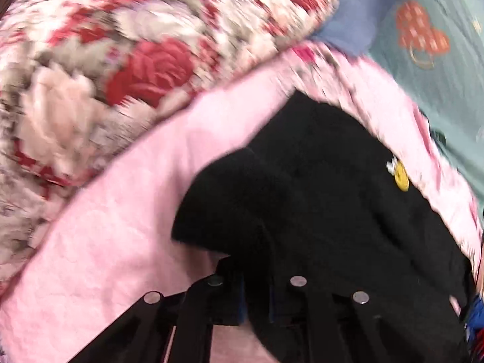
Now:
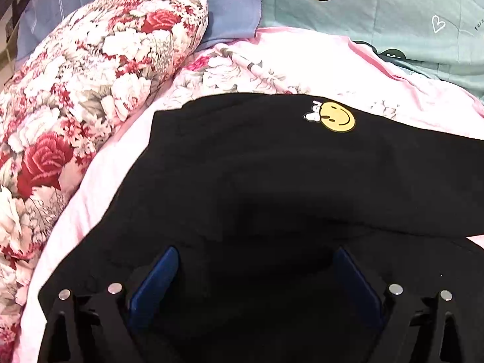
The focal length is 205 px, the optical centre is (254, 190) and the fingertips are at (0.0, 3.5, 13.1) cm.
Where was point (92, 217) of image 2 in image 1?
[195, 159]
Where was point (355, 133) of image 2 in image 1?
[406, 194]
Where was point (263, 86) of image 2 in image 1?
[358, 116]
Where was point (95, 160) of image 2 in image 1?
[203, 99]
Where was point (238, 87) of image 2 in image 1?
[340, 104]
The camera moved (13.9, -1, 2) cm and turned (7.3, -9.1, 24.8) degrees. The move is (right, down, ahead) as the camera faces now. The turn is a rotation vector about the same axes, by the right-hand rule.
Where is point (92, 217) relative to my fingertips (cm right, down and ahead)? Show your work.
Match in image 1: (195, 159)
Lens distortion: too large to triangulate
Depth ~ 15.4 cm
Right of the camera ~ -16.0 cm
Down from the camera ~ 2.7 cm
From the fingertips = (right, down, depth) - fingertips = (-16.0, 2.7, 15.4) - (0.0, 3.5, 13.1) = (-16.0, -0.8, 2.3) cm
Between the fingers? no
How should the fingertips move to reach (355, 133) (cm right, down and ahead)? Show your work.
Match in image 1: (406, 194)
Lens distortion: too large to triangulate
Depth ~ 18.1 cm
Right of the camera ~ 10.1 cm
Down from the camera ~ -5.7 cm
From the fingertips = (right, down, depth) - fingertips = (10.1, -5.7, 18.1) - (0.0, 3.5, 13.1) = (10.1, -9.2, 5.0) cm
Between the fingers? no
